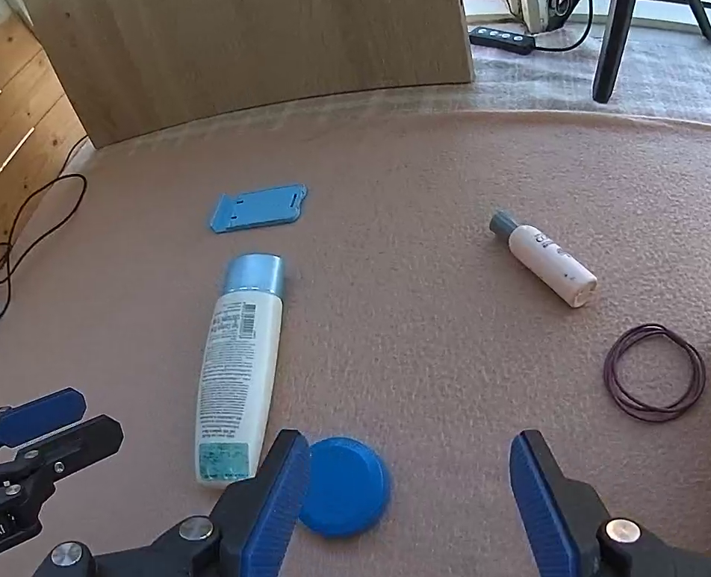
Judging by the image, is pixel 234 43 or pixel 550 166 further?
pixel 234 43

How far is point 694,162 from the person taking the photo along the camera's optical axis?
9.66 inches

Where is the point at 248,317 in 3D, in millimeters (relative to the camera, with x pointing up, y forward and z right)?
(-16, 262, -62)

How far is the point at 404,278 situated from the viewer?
0.273 meters

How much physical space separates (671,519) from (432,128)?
309 mm

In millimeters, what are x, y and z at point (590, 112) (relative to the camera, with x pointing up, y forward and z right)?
(136, 295, 171)

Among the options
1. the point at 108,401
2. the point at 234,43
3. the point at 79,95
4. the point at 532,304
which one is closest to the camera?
the point at 532,304

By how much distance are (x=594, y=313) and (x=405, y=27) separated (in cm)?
28.4

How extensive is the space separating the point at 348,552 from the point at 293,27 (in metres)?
0.418

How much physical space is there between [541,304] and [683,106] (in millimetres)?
231

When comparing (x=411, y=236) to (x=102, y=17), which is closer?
(x=411, y=236)

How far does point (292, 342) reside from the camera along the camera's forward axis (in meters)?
0.276

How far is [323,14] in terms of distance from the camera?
362mm

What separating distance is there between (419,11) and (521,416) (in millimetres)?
322

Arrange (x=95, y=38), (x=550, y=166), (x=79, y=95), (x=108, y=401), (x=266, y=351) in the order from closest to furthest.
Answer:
1. (x=266, y=351)
2. (x=550, y=166)
3. (x=108, y=401)
4. (x=95, y=38)
5. (x=79, y=95)

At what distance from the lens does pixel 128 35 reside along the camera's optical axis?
1.418 ft

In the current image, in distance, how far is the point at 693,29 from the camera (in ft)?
1.066

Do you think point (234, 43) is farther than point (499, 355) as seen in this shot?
Yes

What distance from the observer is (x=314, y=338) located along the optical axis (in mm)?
272

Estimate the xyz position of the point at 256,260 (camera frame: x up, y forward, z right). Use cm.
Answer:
(1.8, 28.7, -6.3)

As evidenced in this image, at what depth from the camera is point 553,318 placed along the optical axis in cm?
22.6

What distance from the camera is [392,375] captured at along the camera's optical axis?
0.241 metres

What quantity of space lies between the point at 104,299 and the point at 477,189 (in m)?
0.329
